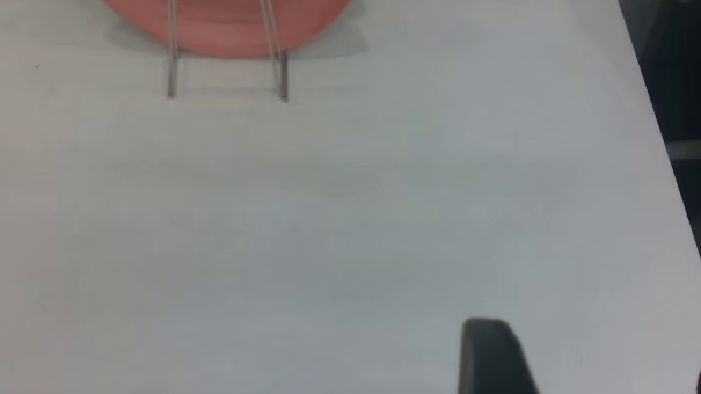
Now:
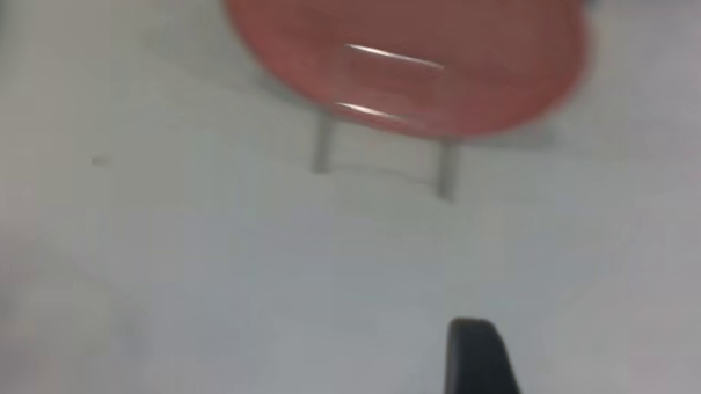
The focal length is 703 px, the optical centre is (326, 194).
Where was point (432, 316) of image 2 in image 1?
[292, 189]
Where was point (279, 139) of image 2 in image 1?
[133, 77]
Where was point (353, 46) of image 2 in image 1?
out of view
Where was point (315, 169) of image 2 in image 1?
[168, 95]
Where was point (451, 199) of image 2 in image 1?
[291, 104]
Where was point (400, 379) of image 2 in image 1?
[271, 241]
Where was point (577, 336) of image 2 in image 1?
[415, 183]
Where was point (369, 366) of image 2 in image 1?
[242, 236]
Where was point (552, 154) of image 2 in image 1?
[369, 58]
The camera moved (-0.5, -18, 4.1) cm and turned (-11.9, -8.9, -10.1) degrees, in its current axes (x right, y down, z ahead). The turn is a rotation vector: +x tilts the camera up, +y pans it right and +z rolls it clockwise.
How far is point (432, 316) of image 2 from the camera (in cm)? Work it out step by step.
Match in image 1: (292, 189)
Lens distortion: small
With the camera's turn undone = (292, 189) rotated by (11.9, 8.9, 10.1) degrees = (416, 44)
Parallax in y = 44 − 316 = -272 px
Pixels from centre = 44 − 194 = -150 px
Depth = (focal length × move down − pixels from centre × move ahead) / parallax = (703 × (-18) − (-150) × 4.1) / (-272) = (-12654 − (-615)) / (-272) = -12039 / (-272) = 44.3 cm
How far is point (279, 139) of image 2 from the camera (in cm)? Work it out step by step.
Match in image 1: (133, 77)
Lens distortion: small
With the camera's turn undone = (133, 77) rotated by (11.9, 8.9, 10.1) degrees = (275, -99)
Parallax in y = -99 − 139 = -238 px
Pixels from centre = -99 − 194 = -293 px
Depth = (focal length × move down − pixels from centre × move ahead) / parallax = (703 × (-18) − (-293) × 4.1) / (-238) = (-12654 − (-1201.3)) / (-238) = -11452.7 / (-238) = 48.1 cm
